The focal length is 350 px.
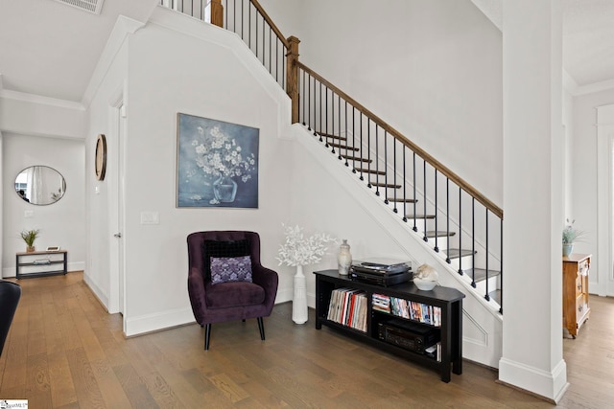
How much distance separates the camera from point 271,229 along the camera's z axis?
14.5 feet

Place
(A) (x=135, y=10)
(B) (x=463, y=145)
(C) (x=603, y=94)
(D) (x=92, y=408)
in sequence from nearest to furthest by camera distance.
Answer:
(D) (x=92, y=408) < (A) (x=135, y=10) < (B) (x=463, y=145) < (C) (x=603, y=94)

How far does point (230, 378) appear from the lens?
2.48 metres

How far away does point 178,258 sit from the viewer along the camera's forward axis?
3.65 m

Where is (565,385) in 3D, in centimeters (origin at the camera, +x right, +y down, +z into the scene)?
(172, 120, 235)

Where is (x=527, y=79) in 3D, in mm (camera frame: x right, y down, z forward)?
(1447, -820, 2328)

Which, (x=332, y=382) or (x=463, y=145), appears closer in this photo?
(x=332, y=382)

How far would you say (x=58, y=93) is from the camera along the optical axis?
527cm

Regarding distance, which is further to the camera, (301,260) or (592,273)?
(592,273)

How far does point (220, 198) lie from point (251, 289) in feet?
3.96

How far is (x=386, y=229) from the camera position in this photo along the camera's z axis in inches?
133

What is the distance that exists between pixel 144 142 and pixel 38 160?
4274 millimetres

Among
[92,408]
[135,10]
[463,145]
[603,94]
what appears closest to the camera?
[92,408]

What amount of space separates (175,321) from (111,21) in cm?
293

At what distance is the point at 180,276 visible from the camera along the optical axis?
3666 millimetres

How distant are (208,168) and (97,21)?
1.66 m

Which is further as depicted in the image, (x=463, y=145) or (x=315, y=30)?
(x=315, y=30)

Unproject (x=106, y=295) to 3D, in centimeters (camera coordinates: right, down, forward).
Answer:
(-234, 107, 415)

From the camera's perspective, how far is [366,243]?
358 cm

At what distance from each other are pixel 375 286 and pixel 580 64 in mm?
3910

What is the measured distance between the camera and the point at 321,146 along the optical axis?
13.5ft

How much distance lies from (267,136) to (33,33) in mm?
2498

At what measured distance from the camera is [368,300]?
3025 mm
